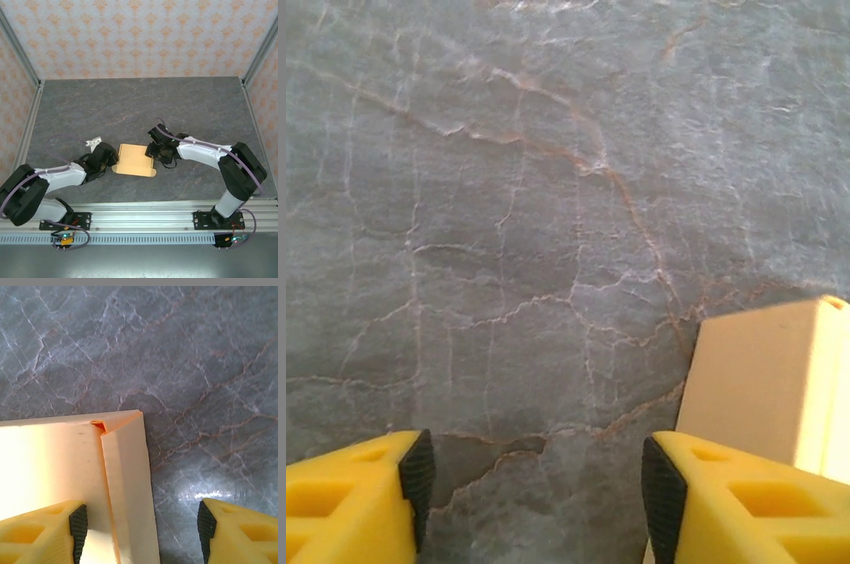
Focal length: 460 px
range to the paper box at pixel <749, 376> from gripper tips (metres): 0.055
